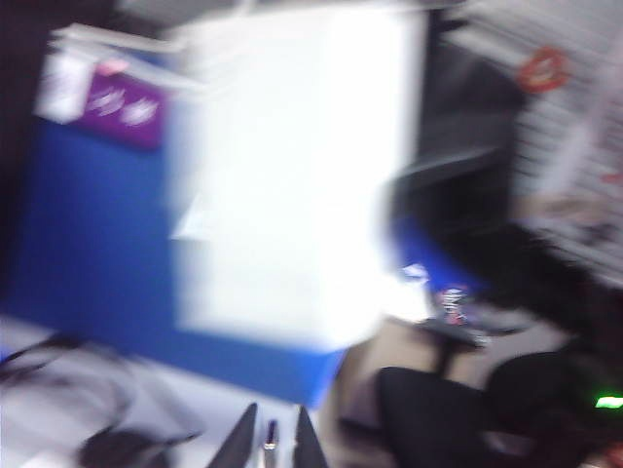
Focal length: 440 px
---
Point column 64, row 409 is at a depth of 57 centimeters.
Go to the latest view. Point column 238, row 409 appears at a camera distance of 71 centimeters.
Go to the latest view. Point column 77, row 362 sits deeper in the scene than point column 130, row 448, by 18 centimeters.
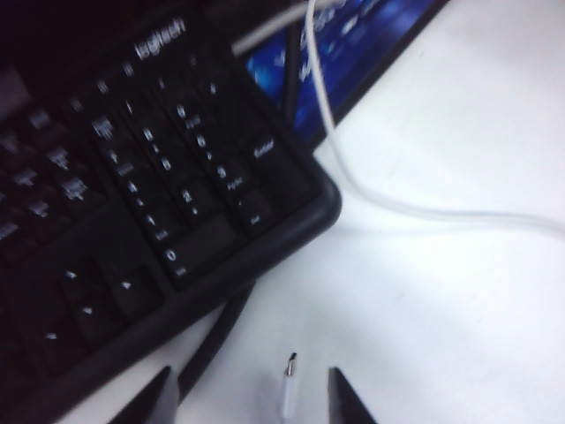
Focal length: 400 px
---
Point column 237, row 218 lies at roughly 18 centimeters from the camera.
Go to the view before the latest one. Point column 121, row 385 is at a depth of 68 centimeters.
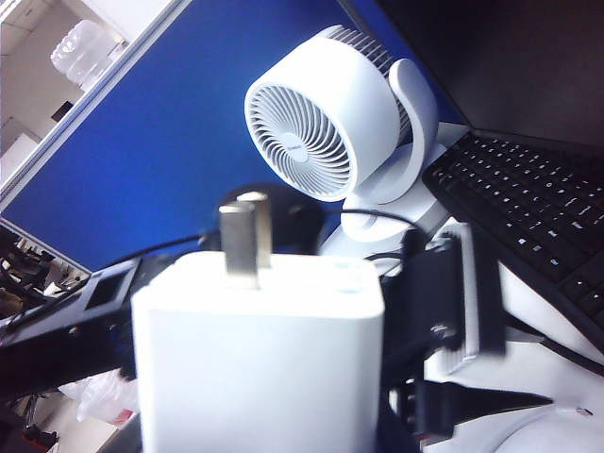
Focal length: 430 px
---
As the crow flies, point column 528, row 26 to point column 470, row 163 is 33 centimeters.
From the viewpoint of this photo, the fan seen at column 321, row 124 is 50 centimeters away.
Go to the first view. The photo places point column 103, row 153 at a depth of 66 centimeters.
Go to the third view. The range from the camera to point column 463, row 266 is 22 centimeters.
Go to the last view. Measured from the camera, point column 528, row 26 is 23 centimeters away.
